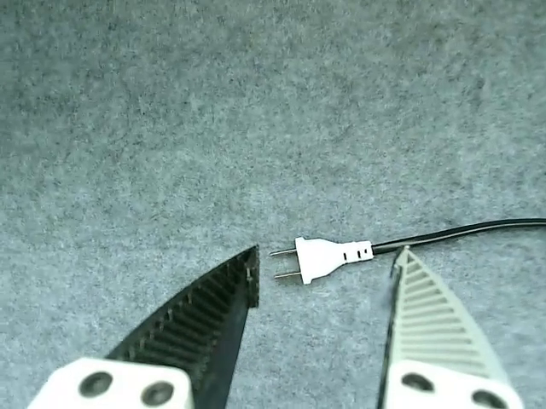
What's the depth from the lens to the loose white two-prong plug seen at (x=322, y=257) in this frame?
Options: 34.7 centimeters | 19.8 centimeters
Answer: 19.8 centimeters
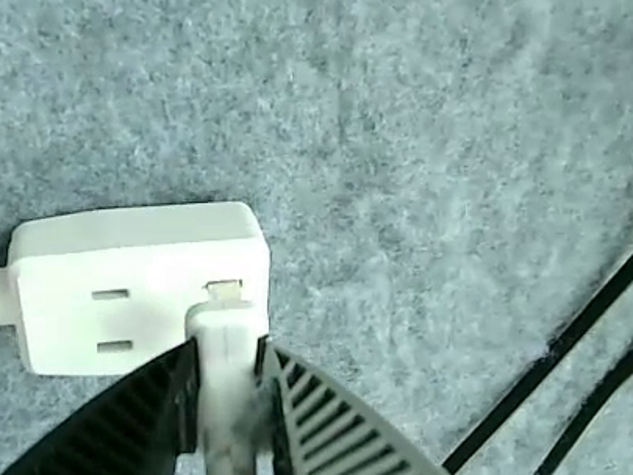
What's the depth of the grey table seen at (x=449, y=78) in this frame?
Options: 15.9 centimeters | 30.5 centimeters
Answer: 15.9 centimeters
